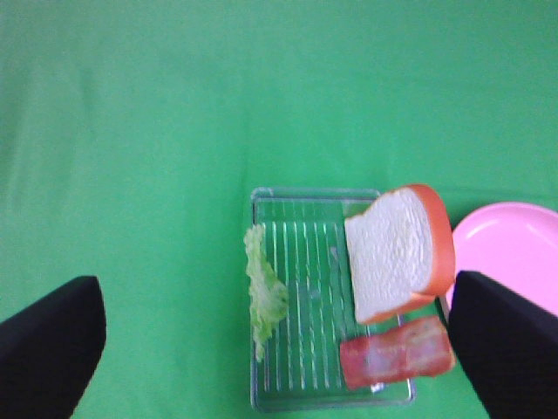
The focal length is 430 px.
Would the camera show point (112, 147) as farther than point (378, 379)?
Yes

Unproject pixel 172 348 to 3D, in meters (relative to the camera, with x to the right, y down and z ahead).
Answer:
(-0.094, 0.142, 0.388)

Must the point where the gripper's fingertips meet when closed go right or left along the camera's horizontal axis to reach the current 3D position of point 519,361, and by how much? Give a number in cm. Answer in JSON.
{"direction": "right", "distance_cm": 5.1}

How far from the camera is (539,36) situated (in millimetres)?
669

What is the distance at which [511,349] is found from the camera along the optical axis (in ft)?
0.31

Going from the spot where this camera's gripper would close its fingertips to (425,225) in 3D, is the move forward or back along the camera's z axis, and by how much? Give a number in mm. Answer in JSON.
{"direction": "forward", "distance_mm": 210}

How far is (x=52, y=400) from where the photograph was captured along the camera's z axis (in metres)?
0.10

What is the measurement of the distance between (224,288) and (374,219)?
158 mm

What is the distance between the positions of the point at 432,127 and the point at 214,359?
38.0 centimetres

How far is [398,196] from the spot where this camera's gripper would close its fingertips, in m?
0.27

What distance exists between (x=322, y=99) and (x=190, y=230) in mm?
238

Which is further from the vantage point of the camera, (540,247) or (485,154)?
(485,154)

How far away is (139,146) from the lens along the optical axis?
0.48 m

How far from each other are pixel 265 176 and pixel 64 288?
37.9 cm

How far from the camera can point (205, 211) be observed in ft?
1.48

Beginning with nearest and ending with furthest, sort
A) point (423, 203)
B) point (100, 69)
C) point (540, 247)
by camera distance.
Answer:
point (423, 203) < point (540, 247) < point (100, 69)

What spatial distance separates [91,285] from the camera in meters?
0.11

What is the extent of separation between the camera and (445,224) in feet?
1.08

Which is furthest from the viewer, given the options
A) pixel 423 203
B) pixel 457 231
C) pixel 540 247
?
pixel 540 247

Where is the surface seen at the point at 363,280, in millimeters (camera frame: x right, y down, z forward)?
(81, 85, 407)

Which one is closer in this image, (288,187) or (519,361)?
(519,361)

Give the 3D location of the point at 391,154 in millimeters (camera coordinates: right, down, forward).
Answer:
(139, -44, 522)

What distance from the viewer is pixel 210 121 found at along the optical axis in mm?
505

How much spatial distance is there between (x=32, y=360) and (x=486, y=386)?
102 mm

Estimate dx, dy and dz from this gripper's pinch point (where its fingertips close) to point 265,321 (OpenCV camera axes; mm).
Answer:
(-11, 90, 280)

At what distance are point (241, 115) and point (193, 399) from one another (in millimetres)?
306

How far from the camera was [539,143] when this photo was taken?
564 mm
